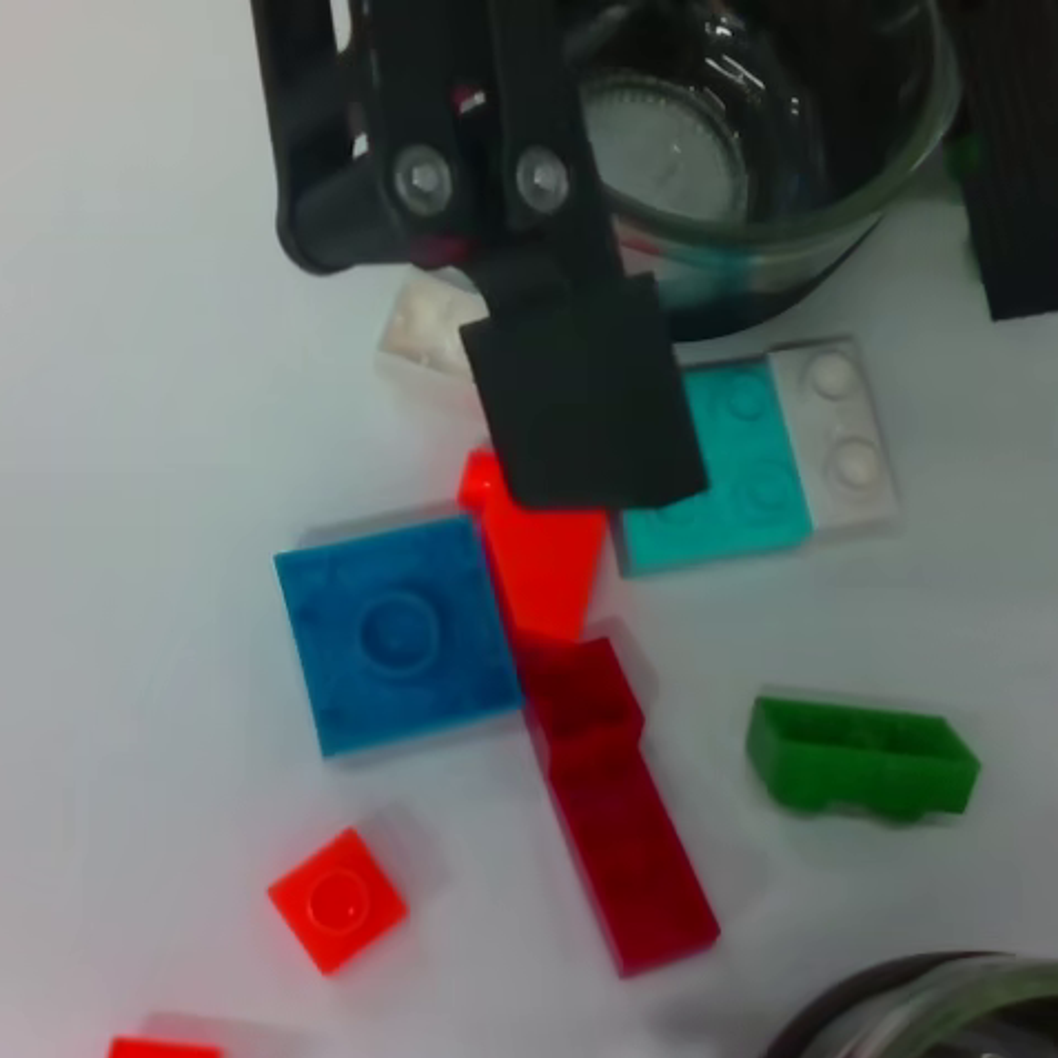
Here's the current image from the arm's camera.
Q1. So if the blue block at pixel (404, 655) were to go to where the green block at pixel (903, 766) is, what's that move in the camera's left/right, up/down and forward/back? I need it in centimeters. Positive means right and down and forward.
A1. [+7.7, +1.7, +0.0]

Q2. Is the blue block at pixel (404, 655) too wide to grasp if the fingers open to 8 cm?
A2. no

